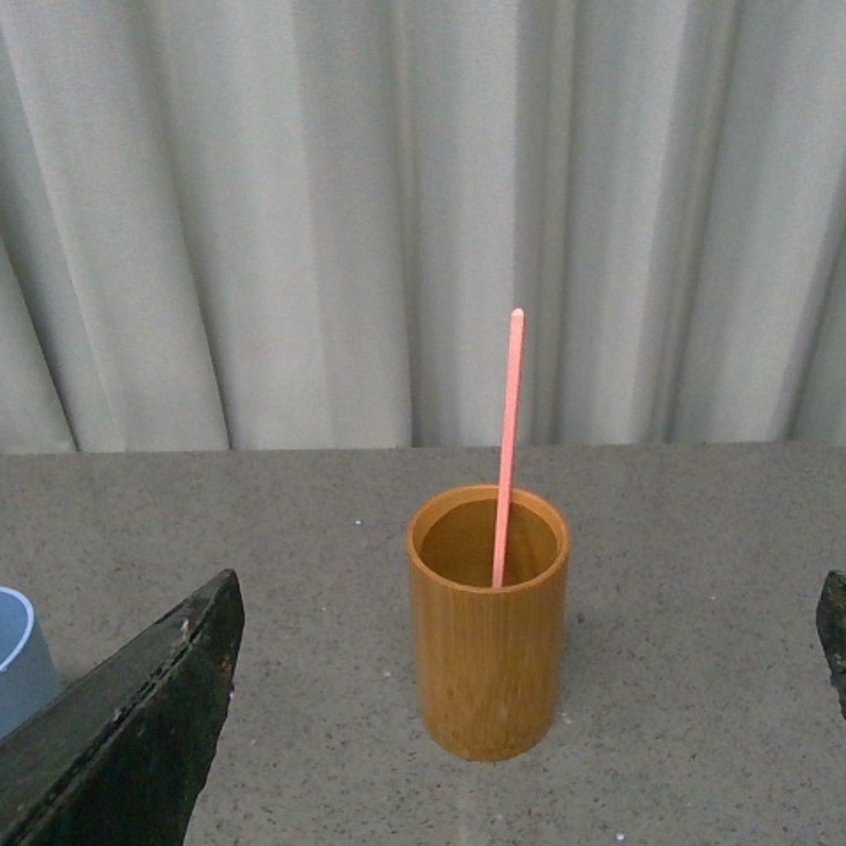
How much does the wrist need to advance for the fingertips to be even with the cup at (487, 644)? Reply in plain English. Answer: The cup at (487, 644) lies ahead of the gripper tips, along the gripper axis, by 0.157 meters.
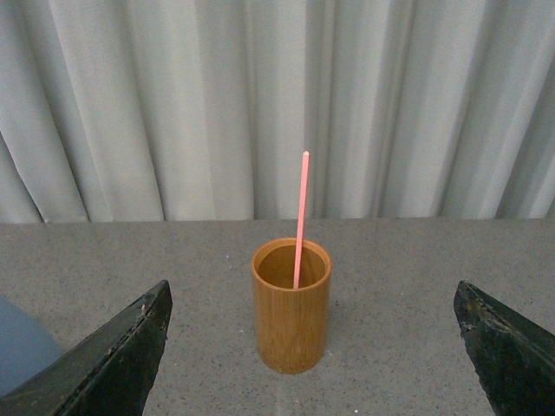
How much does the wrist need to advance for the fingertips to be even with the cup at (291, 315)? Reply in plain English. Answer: The cup at (291, 315) lies ahead of the gripper tips, along the gripper axis, by 0.157 meters.
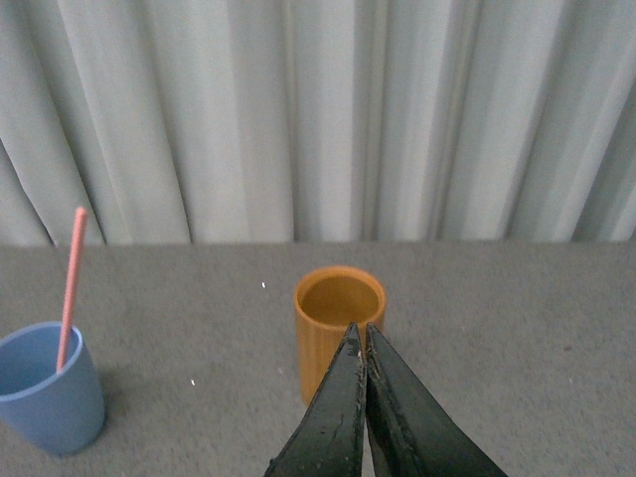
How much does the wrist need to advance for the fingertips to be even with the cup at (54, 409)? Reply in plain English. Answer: The cup at (54, 409) lies ahead of the gripper tips, along the gripper axis, by 0.125 meters.
